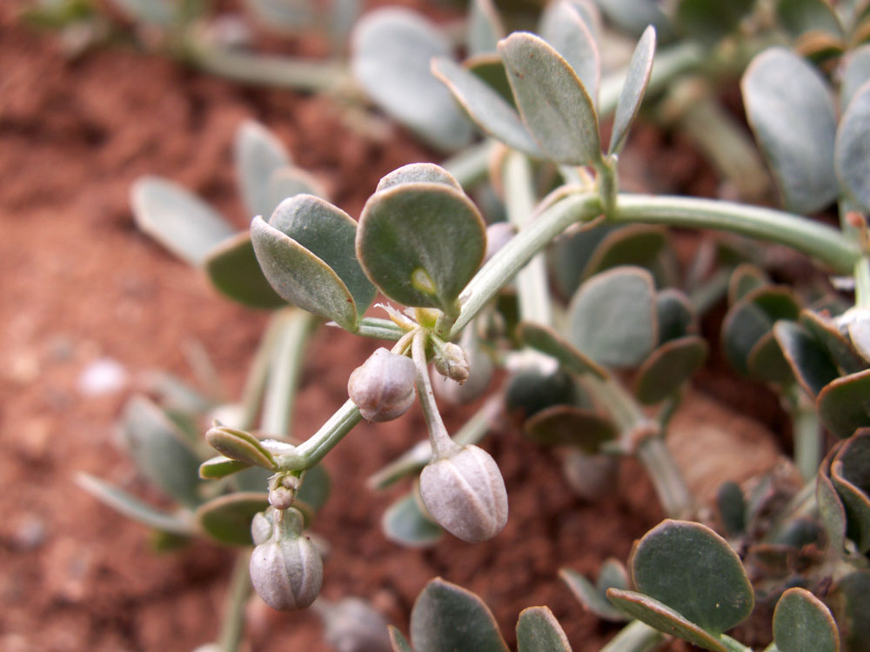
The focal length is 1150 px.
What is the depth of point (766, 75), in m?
0.112
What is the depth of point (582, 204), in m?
0.101
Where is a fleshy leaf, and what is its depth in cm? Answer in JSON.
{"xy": [793, 126], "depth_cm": 11.2}
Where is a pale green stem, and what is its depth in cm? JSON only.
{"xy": [743, 225], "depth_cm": 10.6}
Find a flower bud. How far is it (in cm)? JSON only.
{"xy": [465, 494], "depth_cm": 8.5}
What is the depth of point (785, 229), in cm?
10.7
